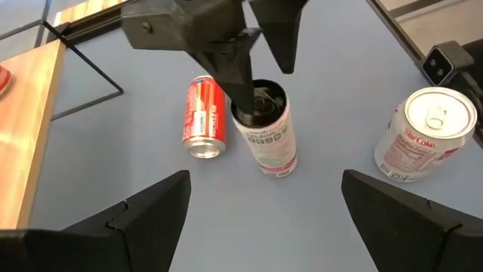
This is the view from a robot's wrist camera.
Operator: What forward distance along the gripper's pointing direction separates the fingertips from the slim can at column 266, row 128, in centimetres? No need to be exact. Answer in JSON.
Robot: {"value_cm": 11}
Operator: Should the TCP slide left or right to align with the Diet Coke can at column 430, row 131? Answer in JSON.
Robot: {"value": "right"}
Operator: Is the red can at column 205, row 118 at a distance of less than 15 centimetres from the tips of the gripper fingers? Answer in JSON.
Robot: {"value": false}
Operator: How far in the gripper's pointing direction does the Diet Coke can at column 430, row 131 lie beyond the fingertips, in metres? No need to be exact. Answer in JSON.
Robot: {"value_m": 0.11}
